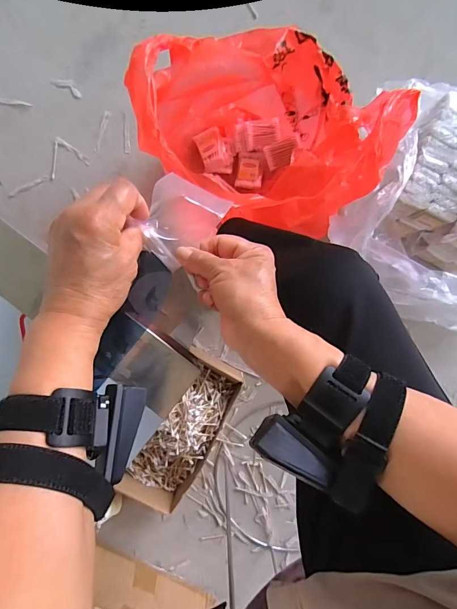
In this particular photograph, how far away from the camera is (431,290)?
0.525 m

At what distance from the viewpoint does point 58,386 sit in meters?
0.228

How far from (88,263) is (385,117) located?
0.451 metres

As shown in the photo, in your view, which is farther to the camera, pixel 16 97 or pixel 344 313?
pixel 16 97

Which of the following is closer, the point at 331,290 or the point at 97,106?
the point at 331,290

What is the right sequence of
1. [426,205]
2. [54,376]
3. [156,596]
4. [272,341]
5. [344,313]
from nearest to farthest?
[54,376] → [272,341] → [344,313] → [426,205] → [156,596]

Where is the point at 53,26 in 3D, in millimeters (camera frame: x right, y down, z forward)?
(-359, -567, 728)

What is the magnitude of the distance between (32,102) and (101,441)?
79.0 centimetres

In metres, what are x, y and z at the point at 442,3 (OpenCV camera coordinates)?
(0.465, -0.655, 0.773)

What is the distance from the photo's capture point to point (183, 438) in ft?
2.362

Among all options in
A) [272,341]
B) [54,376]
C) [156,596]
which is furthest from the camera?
[156,596]

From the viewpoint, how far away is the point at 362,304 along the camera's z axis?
30.7 cm

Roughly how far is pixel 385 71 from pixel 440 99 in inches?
7.87

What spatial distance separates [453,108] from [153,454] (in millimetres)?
870

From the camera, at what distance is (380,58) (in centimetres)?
77.1

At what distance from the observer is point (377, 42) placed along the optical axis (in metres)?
0.772

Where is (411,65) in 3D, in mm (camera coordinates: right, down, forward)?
(399, -521, 776)

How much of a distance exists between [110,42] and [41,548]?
34.63 inches

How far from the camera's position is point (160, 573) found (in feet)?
2.609

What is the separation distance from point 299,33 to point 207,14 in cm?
31.9

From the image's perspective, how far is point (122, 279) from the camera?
10.89 inches

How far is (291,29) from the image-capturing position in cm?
52.8

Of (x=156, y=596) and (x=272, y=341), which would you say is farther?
(x=156, y=596)
